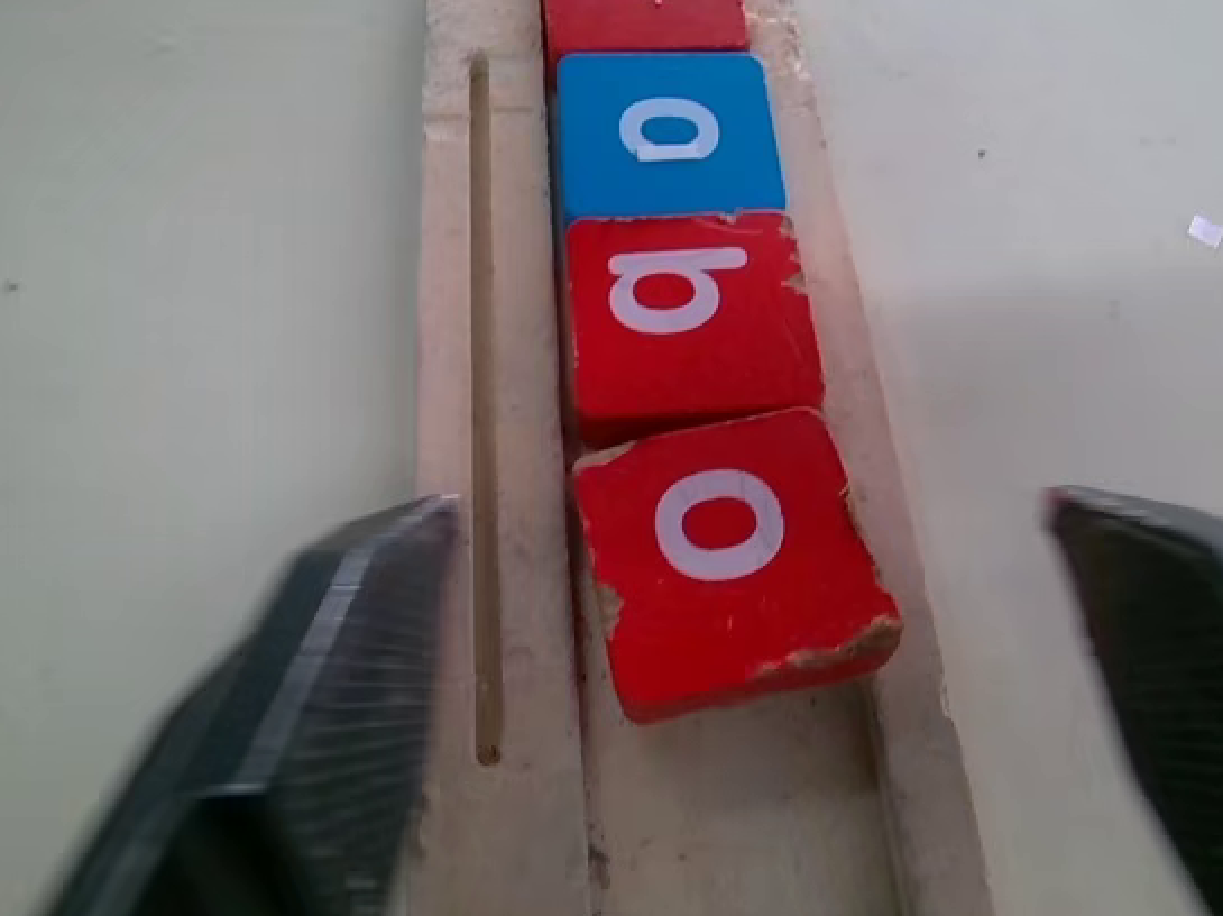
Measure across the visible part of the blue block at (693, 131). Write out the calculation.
Real size ~ 3.0 cm
Edges: (558, 140), (773, 126)
Apparent size = sqrt((773 - 558)**2 + (140 - 126)**2) = 215 px
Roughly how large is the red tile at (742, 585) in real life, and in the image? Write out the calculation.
Real size ~ 3.0 cm
Edges: (709, 427), (765, 693)
Apparent size = sqrt((765 - 709)**2 + (693 - 427)**2) = 272 px
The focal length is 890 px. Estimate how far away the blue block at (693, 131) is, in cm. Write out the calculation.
Distance = focal length * real size / apparent size = 890 * 3.0 / 215 = 12.4 cm
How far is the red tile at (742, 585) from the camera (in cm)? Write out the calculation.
Distance = focal length * real size / apparent size = 890 * 3.0 / 272 = 9.8 cm
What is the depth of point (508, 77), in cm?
13.5
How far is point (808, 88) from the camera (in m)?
0.14
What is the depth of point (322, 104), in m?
0.14
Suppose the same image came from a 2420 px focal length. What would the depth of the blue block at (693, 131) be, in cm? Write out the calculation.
Distance = focal length * real size / apparent size = 2420 * 3.0 / 215 = 33.8 cm
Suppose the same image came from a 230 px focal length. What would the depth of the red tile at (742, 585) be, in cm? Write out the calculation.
Distance = focal length * real size / apparent size = 230 * 3.0 / 272 = 2.5 cm
